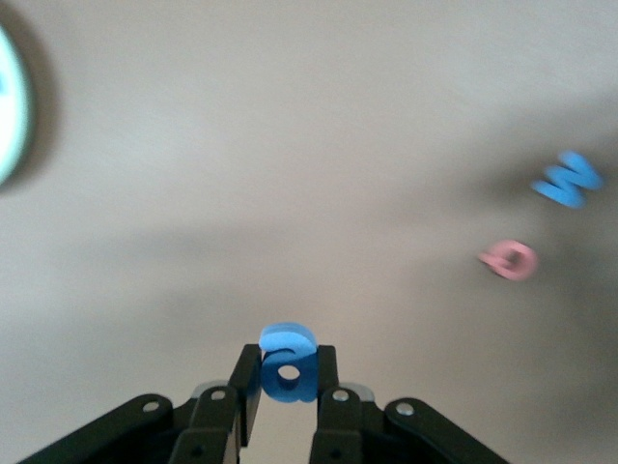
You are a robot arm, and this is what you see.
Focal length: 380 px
How far apart are pixel (560, 325) and the small blue rounded letter at pixel (287, 361) in real space, point to point, in inches? No need to be exact. Just the number. 12
How far apart are pixel (544, 241) and pixel (328, 320) in real space, point to point, in inches? No need to be exact. Just the number. 8
How far apart are pixel (541, 136) and pixel (257, 286) in real space, point to point, in inches? No need to be exact. Just the number. 11
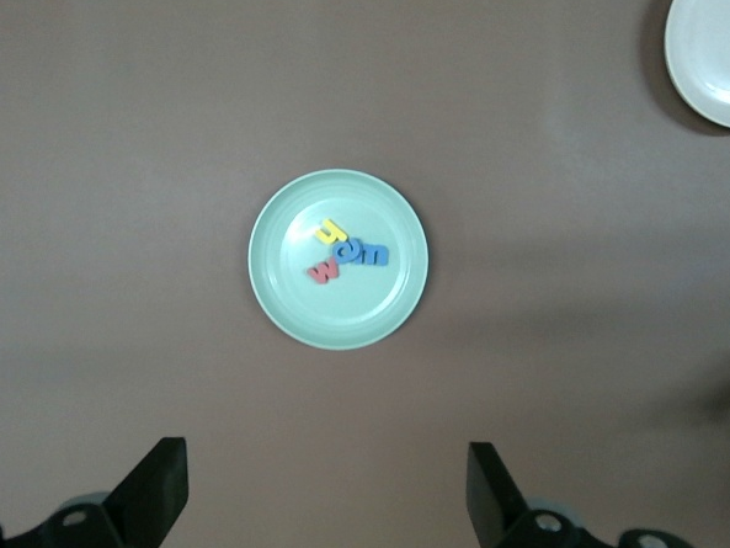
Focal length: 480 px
How far apart are pixel (442, 346) and the small blue rounded letter at pixel (348, 254) in real space, point to point, in inches? No need to be exact. Just the number. 6
How far apart are pixel (124, 324) and pixel (608, 94) in real space, point to point, in inches? No need to be exact. Just the number. 24
How far apart are pixel (144, 488) and pixel (92, 393) in real space, point to point, in inches? No need to be exact. Just the number. 21
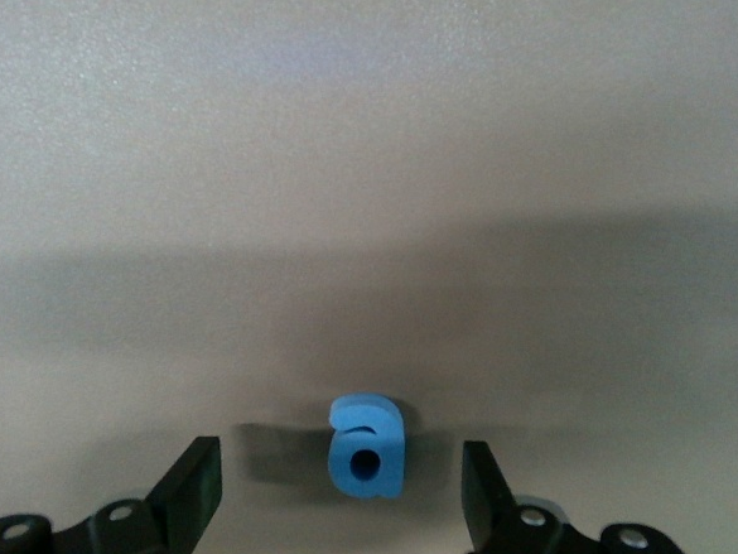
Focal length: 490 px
How far apart are the small blue rounded letter at pixel (367, 447) and pixel (689, 188) in real space, point to point, in inches? No need to be exact. Just the number. 5
How far apart are pixel (338, 425) and pixel (230, 75) in real space, point to point, in inches? No need to be exact. Just the number. 4
How far apart are pixel (215, 356) and pixel (164, 189) in real space, point to point, in inches? No need to be exact. Just the number. 2
